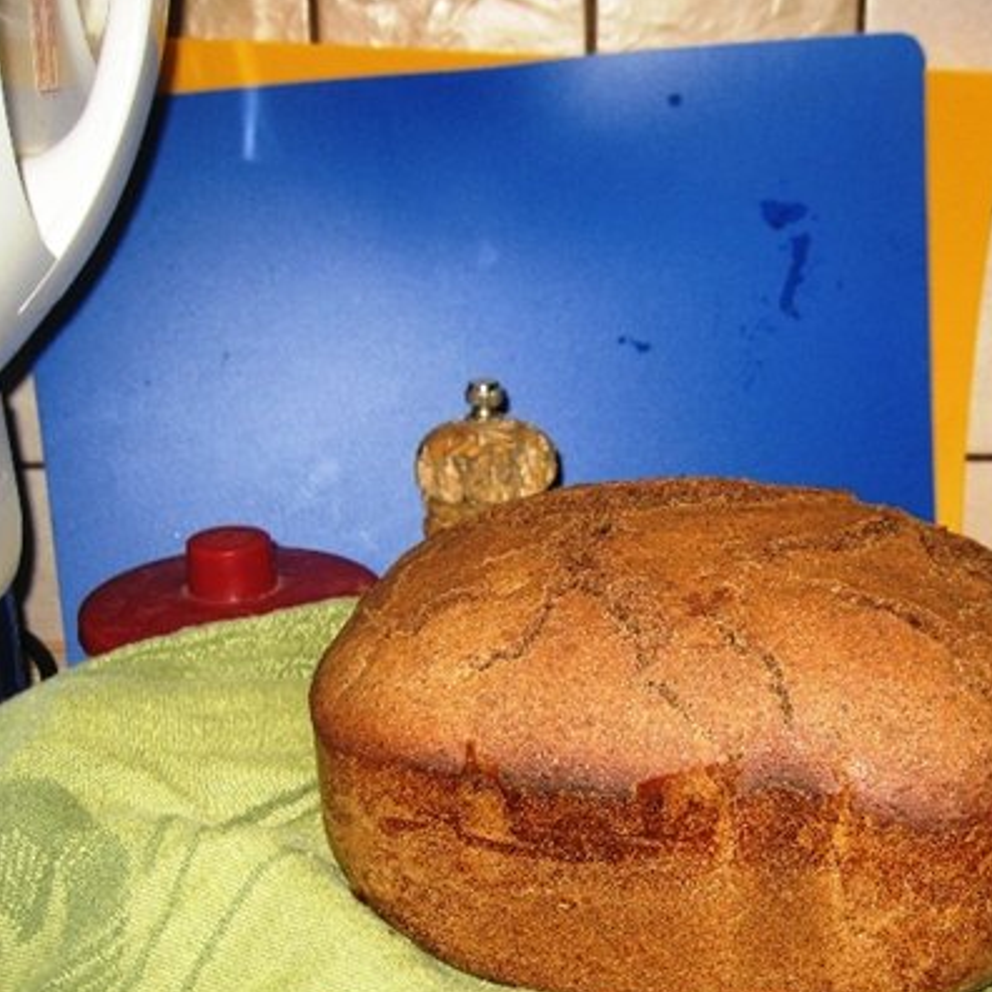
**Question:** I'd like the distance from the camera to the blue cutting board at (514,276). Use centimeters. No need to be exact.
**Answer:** 84 centimeters.

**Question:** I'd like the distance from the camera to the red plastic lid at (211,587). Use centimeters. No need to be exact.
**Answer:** 77 centimeters.

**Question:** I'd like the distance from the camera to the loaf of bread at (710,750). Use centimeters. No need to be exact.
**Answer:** 60 centimeters.

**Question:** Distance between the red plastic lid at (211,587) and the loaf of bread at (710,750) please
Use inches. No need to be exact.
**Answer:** 10 inches.

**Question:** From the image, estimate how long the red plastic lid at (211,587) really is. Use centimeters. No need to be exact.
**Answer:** 11 centimeters.

